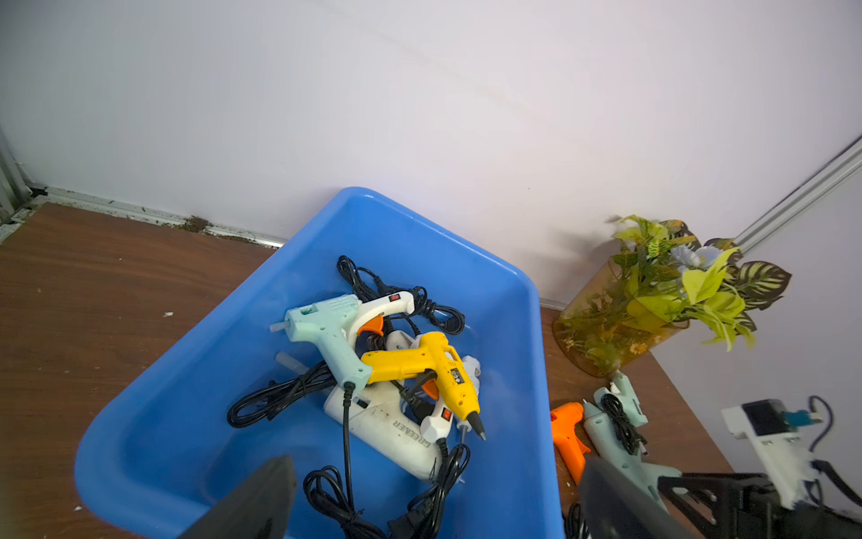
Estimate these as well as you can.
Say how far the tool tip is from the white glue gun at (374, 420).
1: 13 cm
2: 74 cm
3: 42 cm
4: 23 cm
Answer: 4
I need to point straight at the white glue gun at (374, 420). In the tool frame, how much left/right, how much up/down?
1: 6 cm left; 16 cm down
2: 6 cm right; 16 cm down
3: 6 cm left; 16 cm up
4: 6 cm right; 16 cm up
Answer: 1
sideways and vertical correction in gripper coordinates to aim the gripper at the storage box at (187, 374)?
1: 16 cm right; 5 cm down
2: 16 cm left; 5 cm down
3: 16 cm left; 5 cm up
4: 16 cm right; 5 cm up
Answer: 2
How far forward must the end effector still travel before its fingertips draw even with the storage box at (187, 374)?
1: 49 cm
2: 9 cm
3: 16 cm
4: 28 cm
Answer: 2
